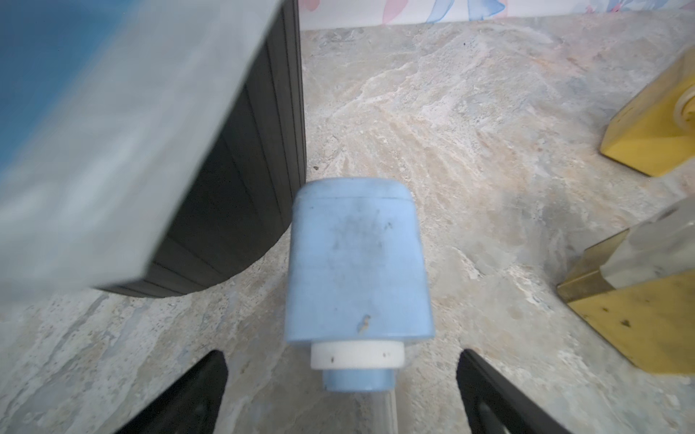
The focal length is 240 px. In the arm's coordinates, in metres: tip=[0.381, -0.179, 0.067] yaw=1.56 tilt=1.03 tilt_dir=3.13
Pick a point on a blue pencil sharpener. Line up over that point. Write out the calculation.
Blue pencil sharpener: pixel (356, 263)
Spot straight below the gripper: (342, 358)
Offset right in the picture ≈ 0.005 m
Offset up in the picture ≈ 0.026 m
Picture right, in the arm's axes = (cos(yaw), sin(yaw)) = (cos(1.56), sin(1.56)) = (0.011, 1.000)
Picture up, in the arm's axes = (-sin(yaw), cos(yaw)) = (-1.000, 0.011)
Move = offset right · picture right + offset up · picture up = 0.005 · (0.011, 1.000) + 0.026 · (-1.000, 0.011) = (-0.026, 0.005) m
Target = tip + move = (0.381, -0.179) + (-0.026, 0.005) = (0.355, -0.174) m
Distance to move = √((-0.026)² + 0.005²) = 0.026 m
Lined up before the move (within 0.02 m)? 0.026 ≥ 0.02, so no
